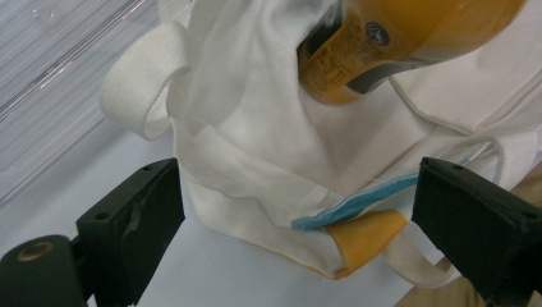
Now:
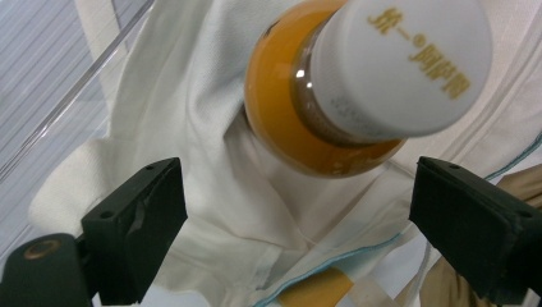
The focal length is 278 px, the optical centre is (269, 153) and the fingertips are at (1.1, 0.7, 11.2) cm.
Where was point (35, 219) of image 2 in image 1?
[108, 91]
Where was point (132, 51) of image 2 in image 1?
out of view
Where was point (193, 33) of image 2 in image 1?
out of view
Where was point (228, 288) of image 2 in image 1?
[279, 212]
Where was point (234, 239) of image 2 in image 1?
[282, 172]
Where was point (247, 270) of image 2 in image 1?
[295, 202]
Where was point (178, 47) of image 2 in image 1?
out of view
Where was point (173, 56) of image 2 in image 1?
out of view
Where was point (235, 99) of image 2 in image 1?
[307, 22]
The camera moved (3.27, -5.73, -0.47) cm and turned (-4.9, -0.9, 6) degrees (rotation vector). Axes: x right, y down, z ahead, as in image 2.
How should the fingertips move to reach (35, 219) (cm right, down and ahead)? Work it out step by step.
Match in image 1: (108, 91)
Lens distortion: small
Corrected for the turn = (108, 91) rotated by (4.9, 0.9, -6) degrees = (104, 84)
Parallax in y = 84 - 219 = -135 px
Pixels from centre = 84 - 153 = -69 px
Depth = (focal length * move down - pixels from centre * move ahead) / parallax = (278 * (-5.73) - (-69) * (-0.47)) / (-135) = (-1592.94 - 32.43) / (-135) = -1625.37 / (-135) = 12.0 cm
Right of the camera: about -10.3 cm
Down from the camera: about 2.9 cm
Offset = (right, down, depth) - fingertips = (-10.3, 2.9, 12.0) - (1.1, 0.7, 11.2) = (-11.4, 2.2, 0.8) cm
Between the fingers? no
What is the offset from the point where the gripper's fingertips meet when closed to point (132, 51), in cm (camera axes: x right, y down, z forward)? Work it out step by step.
Match in image 1: out of view, so can't triangulate
Depth by eye: about 13.0 cm
Right of the camera = (x - centre x) * depth / focal length = (132 - 269) * 13.0 / 278 = -6.4 cm
Down from the camera = (y - centre y) * depth / focal length = (51 - 153) * 13.0 / 278 = -4.8 cm
Offset = (right, down, depth) - fingertips = (-6.4, -4.8, 13.0) - (1.1, 0.7, 11.2) = (-7.5, -5.5, 1.8) cm
Between the fingers? no
